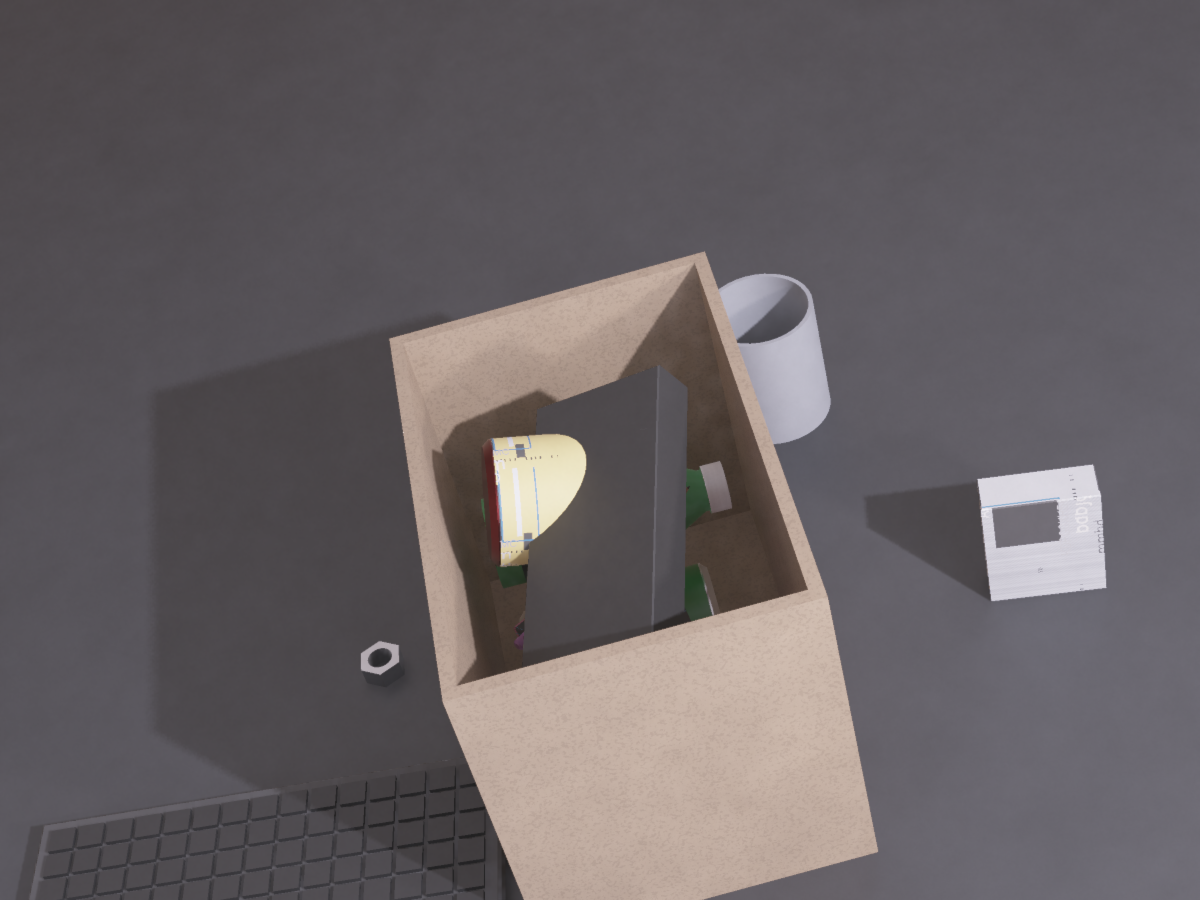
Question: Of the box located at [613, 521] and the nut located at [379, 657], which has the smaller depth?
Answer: box

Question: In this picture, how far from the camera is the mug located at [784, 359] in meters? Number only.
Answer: 1.37

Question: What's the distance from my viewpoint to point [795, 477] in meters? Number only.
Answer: 1.39

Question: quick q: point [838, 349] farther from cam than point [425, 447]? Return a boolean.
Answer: True

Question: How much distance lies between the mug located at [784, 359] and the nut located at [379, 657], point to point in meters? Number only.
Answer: 0.34

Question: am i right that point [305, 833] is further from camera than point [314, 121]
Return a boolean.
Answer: False

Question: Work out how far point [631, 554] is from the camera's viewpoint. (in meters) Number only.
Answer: 1.09

